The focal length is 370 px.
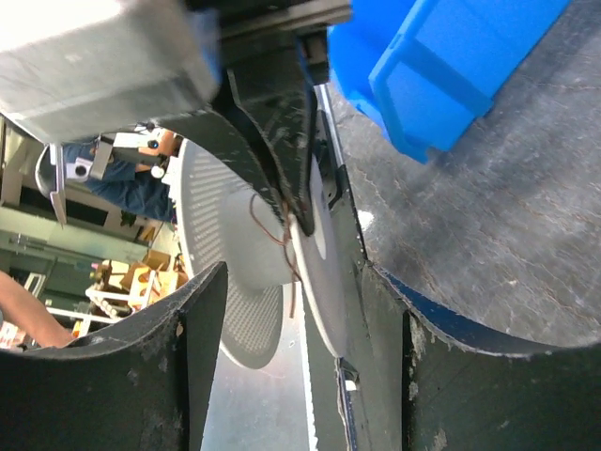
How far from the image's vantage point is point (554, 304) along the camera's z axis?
226mm

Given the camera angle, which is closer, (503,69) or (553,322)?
(553,322)

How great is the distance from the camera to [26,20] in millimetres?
52

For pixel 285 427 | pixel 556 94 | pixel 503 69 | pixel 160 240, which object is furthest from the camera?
pixel 160 240

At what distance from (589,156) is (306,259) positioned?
0.648 ft

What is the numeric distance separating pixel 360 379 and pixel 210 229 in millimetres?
210

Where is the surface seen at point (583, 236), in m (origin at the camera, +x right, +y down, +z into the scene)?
(0.176, 0.006, 0.224)

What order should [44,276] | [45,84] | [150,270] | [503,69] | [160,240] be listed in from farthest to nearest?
[160,240], [44,276], [150,270], [503,69], [45,84]

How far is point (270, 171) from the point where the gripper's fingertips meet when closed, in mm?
48

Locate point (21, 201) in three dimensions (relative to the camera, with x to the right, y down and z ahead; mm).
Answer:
(-3169, -280, 4140)

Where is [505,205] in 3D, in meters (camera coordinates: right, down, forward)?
(0.156, -0.016, 0.275)

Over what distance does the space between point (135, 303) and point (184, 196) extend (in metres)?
2.93

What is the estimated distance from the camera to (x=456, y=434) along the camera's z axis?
0.07 metres

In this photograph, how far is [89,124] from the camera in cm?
7.0

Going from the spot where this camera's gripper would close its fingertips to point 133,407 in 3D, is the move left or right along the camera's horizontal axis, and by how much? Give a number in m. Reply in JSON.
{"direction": "left", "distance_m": 0.027}

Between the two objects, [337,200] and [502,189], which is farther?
[337,200]

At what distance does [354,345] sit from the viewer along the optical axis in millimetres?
365

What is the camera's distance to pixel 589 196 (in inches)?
8.98

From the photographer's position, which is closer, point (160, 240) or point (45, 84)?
point (45, 84)

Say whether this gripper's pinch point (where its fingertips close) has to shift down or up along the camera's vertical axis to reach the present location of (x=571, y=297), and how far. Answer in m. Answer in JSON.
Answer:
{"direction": "down", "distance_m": 0.025}

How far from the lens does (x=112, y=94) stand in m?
0.06

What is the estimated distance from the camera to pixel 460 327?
82 millimetres

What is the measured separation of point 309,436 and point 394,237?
0.22 m

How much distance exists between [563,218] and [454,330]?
0.696 feet

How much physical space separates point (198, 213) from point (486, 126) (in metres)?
0.25

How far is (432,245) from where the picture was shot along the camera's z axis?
1.060 ft

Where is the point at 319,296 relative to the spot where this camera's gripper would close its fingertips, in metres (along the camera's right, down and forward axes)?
(0.014, 0.023, 0.066)
